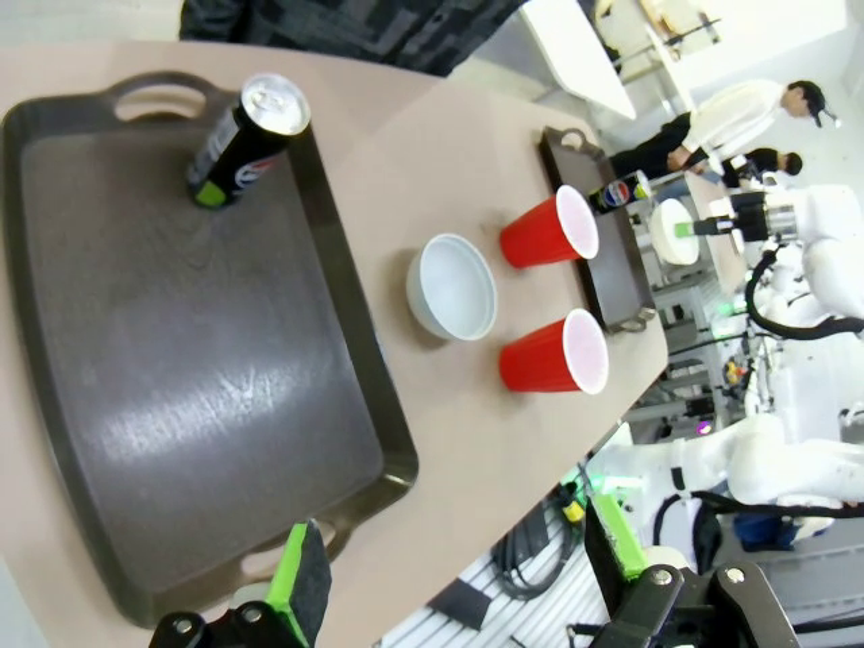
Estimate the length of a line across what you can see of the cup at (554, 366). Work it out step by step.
Actual size ~ 7.7 cm
Opposite edges: (554, 323), (554, 390)
Size in pixels = 390 - 323 = 67 px
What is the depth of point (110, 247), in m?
0.32
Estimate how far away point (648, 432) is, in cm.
367.6
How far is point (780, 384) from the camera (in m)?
2.75
